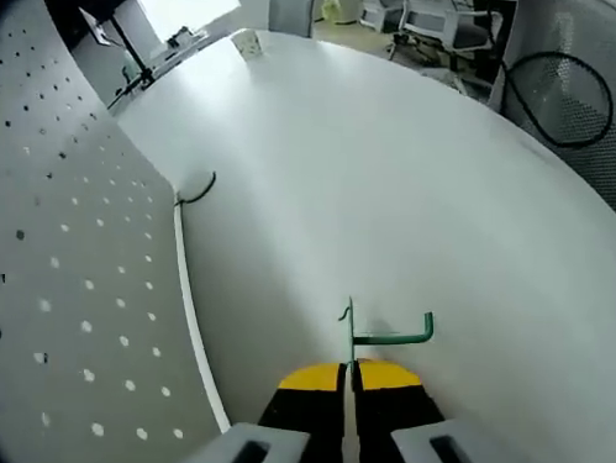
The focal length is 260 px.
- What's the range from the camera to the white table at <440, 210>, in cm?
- around 17 centimeters
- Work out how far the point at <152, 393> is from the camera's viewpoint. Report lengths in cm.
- around 10 centimeters
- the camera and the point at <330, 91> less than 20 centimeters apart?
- no
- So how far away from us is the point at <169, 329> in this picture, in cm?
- around 16 centimeters
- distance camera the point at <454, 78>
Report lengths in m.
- around 1.30 meters
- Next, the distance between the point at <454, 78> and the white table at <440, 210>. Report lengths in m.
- around 1.72 meters
